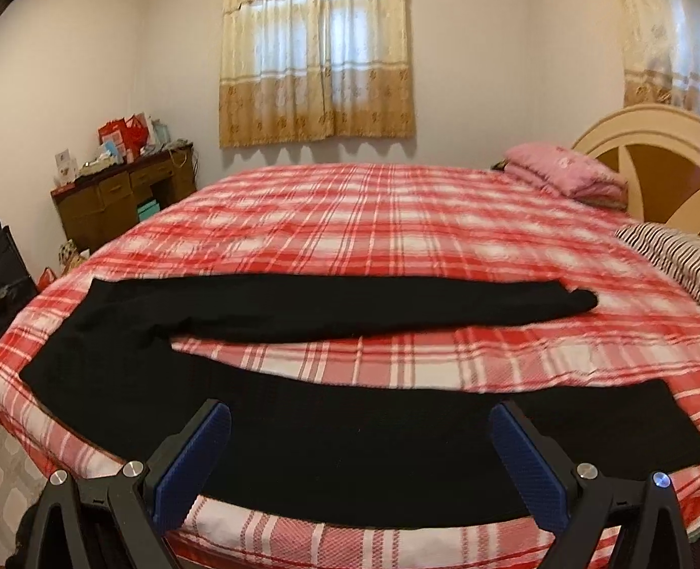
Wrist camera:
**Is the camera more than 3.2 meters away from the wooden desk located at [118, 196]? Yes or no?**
no

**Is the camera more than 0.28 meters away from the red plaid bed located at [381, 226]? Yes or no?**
yes

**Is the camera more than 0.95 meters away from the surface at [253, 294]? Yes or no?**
no

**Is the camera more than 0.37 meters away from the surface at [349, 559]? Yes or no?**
no

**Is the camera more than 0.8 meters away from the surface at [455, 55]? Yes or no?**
yes

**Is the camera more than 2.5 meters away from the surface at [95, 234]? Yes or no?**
no

